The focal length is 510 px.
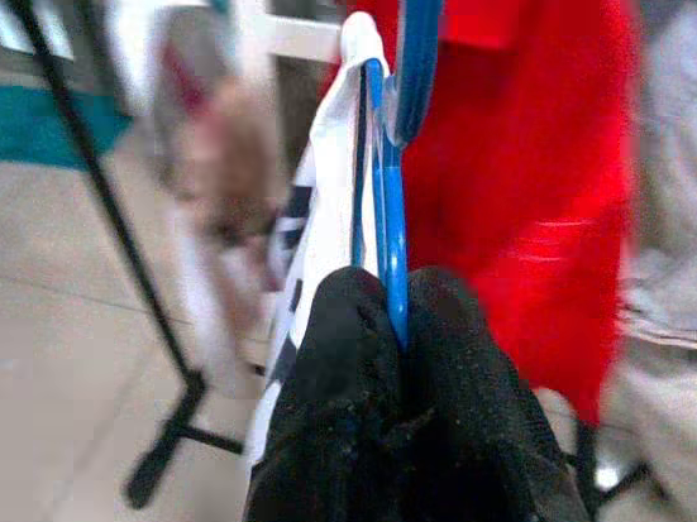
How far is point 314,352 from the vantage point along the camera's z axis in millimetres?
70

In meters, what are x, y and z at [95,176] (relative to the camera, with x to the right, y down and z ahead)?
(-0.253, -0.085, 0.509)

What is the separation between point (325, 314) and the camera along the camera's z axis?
7.6 centimetres

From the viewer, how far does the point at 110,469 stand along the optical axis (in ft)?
2.459

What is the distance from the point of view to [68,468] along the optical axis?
755 millimetres

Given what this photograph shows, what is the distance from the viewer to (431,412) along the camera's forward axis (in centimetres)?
6.4

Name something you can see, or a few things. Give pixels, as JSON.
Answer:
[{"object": "blue hanger", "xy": [394, 158]}]

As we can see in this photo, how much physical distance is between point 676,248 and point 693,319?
47 millimetres

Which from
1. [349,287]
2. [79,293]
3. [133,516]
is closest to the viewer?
[349,287]

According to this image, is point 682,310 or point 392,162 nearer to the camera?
point 392,162

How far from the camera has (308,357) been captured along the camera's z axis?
7.0 centimetres

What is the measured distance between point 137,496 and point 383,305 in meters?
0.760

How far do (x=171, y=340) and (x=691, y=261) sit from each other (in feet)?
1.872

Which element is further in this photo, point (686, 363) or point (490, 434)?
point (686, 363)

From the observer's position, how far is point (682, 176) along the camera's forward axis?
1.091ft

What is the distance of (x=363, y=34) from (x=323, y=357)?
118mm

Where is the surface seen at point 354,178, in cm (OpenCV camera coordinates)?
(0.2, -2.3, 14.2)

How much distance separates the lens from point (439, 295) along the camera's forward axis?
7.9 centimetres
